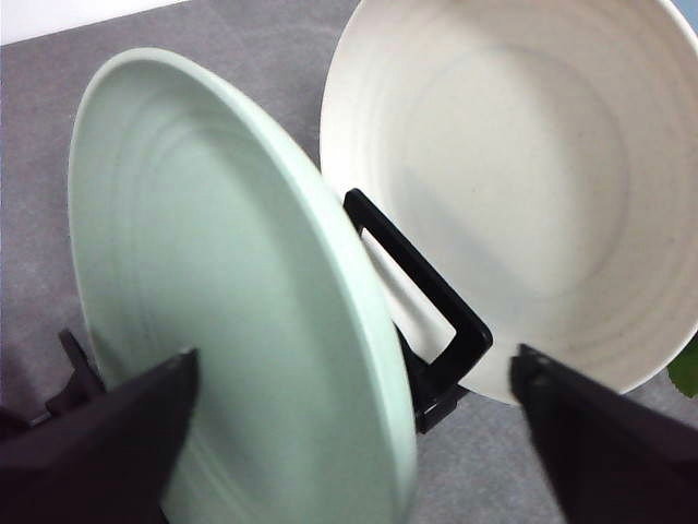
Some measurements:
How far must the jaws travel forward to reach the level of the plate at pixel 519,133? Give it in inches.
4.3
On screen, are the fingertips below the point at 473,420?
no
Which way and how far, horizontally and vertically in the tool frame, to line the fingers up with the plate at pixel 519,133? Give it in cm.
right: 7.1, up: 4.8
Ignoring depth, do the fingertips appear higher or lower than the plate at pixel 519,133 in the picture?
lower
